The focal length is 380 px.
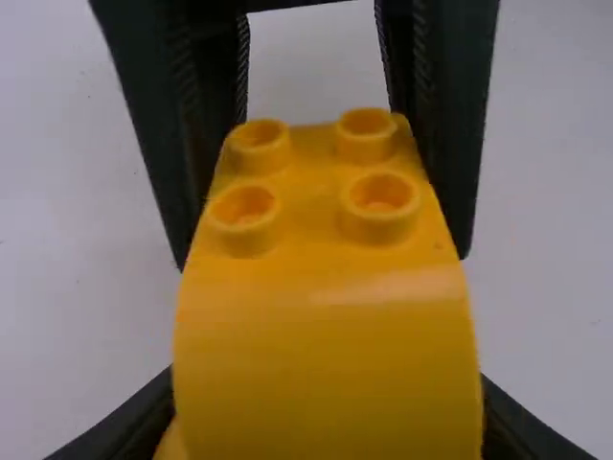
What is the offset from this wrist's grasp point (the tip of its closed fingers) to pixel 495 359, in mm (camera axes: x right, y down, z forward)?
(50, 1, 8)

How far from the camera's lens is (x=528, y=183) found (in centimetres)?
14.4

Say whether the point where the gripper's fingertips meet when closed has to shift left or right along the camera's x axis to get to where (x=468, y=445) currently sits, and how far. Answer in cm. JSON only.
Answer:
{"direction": "right", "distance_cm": 1.9}

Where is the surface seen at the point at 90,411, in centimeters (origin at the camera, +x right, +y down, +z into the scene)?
(-5.9, 4.6, 9.7)

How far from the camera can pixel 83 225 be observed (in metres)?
0.14

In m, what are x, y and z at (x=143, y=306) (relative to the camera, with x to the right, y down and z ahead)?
(-0.053, 0.022, 0.115)

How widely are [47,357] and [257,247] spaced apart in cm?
9.7

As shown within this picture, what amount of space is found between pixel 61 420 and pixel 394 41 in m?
0.12

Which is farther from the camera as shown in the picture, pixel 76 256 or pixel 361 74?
pixel 361 74

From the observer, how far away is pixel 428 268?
43 mm

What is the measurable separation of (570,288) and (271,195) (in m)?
0.11

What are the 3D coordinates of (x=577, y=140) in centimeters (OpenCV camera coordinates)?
(11.3, -4.0, 16.0)

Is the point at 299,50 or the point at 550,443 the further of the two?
the point at 299,50

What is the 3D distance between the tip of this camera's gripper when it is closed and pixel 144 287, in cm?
6.3

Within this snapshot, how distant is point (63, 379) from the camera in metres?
0.10

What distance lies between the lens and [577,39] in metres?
0.21

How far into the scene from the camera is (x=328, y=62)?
7.94 inches

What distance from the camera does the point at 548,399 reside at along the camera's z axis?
97 millimetres

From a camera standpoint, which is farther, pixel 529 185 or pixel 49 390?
pixel 529 185

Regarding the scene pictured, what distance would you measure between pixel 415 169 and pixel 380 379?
0.098 feet

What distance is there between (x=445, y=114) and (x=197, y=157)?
0.118ft

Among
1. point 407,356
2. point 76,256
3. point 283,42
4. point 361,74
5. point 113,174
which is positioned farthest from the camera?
point 283,42

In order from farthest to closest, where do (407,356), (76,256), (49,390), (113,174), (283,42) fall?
(283,42), (113,174), (76,256), (49,390), (407,356)

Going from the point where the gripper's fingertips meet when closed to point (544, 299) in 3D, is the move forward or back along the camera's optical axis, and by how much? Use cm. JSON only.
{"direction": "forward", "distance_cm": 1.9}

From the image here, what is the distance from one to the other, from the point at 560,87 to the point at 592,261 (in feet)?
0.35

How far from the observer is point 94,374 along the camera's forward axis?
102 millimetres

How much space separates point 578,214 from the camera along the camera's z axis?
13.4 cm
